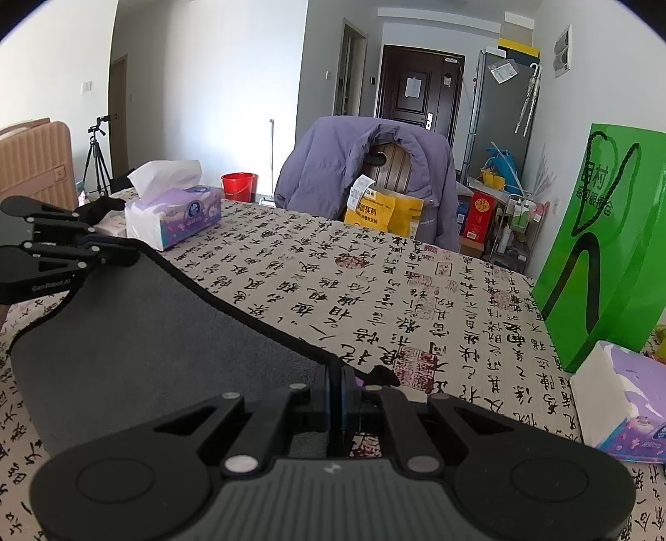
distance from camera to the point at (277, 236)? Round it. 46 cm, roughly.
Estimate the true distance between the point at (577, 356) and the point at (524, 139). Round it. Straight line: 276 cm.
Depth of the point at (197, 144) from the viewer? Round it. Somewhere near 283 cm.
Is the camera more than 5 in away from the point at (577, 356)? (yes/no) Yes.
